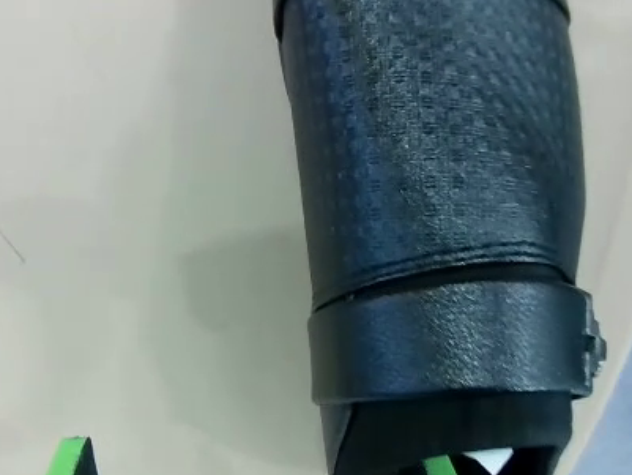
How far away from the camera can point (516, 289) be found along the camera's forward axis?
0.355ft

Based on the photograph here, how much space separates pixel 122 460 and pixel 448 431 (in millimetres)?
195

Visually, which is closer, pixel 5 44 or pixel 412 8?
pixel 412 8

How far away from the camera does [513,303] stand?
10.7 cm

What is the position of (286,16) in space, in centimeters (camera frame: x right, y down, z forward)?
(-0.7, -5.8, 14.3)

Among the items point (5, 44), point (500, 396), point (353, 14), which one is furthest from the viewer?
point (5, 44)

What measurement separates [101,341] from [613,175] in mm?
207

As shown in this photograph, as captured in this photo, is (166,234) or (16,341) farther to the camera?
(16,341)

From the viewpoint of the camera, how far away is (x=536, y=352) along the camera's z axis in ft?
0.345

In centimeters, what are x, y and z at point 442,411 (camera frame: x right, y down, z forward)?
(2.6, 3.4, 10.8)

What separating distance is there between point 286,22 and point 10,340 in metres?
0.177

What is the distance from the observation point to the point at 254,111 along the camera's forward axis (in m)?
0.181

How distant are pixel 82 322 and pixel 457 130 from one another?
0.166m

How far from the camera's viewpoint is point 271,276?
0.205 metres

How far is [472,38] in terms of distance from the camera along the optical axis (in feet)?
0.404

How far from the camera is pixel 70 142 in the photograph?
0.605 ft

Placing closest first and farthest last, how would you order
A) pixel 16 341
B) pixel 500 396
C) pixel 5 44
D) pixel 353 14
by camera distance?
pixel 500 396, pixel 353 14, pixel 5 44, pixel 16 341

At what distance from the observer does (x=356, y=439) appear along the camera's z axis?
0.119 meters

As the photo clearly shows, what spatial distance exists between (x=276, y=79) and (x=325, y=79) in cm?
4.9

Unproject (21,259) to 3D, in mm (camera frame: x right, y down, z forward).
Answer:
(-115, 7, 203)

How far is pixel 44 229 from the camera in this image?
0.649 feet

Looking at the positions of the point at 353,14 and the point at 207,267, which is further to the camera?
the point at 207,267

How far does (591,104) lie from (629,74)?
0.73 inches
